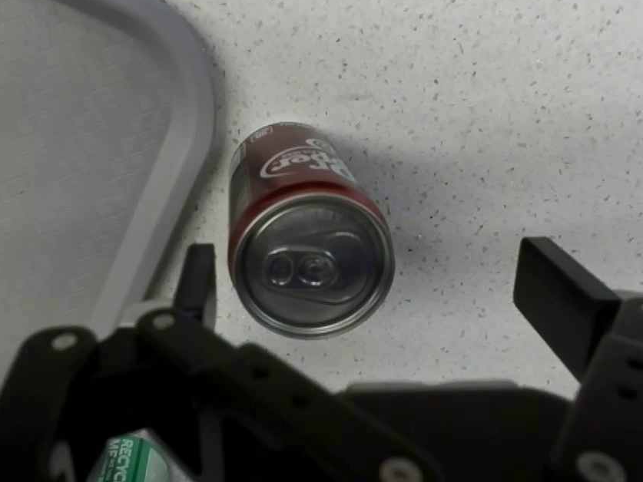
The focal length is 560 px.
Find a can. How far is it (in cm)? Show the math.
Location: (312, 262)
Edge pixels: (229, 230), (389, 230)
Size in the image = 389 - 229 = 160 px
True size ≈ 5.3 cm
Depth = focal length · true size / size in the image = 560 · 5.3 / 160 = 18.6 cm
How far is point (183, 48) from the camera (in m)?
0.242
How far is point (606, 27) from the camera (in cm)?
26.6
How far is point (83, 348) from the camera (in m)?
0.104
